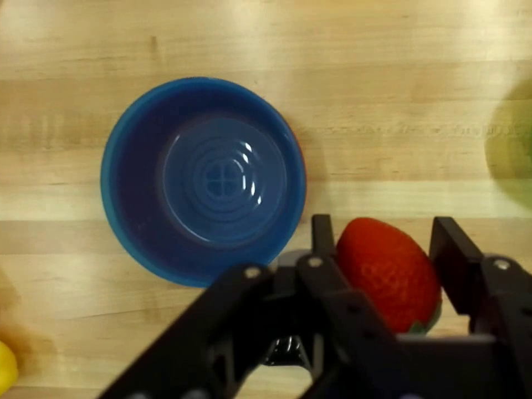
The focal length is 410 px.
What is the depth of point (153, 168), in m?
0.27
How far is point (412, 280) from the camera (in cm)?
14.8
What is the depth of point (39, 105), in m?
0.30
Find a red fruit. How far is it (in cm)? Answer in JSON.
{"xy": [384, 262], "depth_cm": 15.1}
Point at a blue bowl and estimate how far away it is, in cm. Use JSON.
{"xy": [204, 186], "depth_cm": 27.5}
